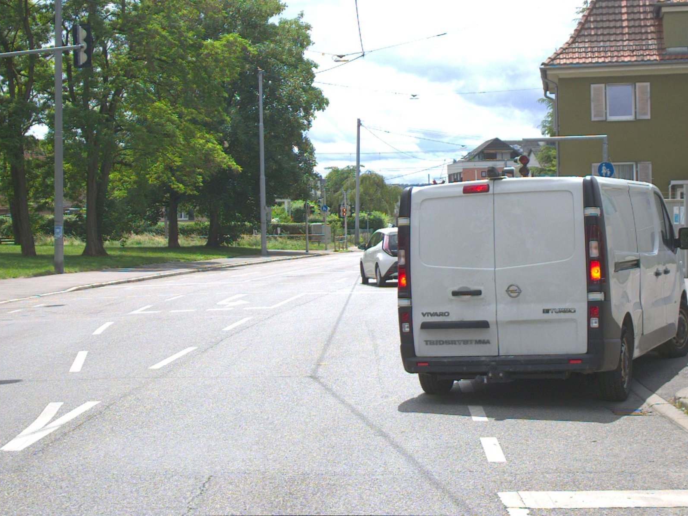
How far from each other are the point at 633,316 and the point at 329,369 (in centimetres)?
438

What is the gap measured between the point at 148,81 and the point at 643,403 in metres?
51.7

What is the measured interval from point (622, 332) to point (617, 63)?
4017cm

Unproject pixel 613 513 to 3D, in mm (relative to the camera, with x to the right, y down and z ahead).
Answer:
(1455, 1372, 7995)

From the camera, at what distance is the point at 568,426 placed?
11340 mm

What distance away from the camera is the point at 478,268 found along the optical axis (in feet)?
40.3

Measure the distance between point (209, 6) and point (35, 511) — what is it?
6299cm

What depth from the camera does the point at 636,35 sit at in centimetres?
5219

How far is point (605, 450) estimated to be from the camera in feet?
33.3

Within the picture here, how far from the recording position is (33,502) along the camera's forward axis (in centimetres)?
820

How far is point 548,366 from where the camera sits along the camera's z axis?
1202 centimetres

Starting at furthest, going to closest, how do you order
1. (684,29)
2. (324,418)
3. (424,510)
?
(684,29) > (324,418) > (424,510)

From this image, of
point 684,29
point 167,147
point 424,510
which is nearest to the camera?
point 424,510

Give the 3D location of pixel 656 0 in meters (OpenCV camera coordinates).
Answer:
(11.20, -9.17, 53.06)

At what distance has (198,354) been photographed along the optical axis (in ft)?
58.6

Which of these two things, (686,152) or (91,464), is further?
(686,152)

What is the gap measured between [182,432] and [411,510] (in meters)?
3.28

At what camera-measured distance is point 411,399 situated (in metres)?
13.2

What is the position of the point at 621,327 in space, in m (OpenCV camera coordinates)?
(2.26, 0.56, 12.03)

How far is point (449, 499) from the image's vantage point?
8459mm

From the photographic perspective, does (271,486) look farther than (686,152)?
No

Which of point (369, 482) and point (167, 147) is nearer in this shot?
point (369, 482)

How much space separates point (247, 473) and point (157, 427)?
213 centimetres
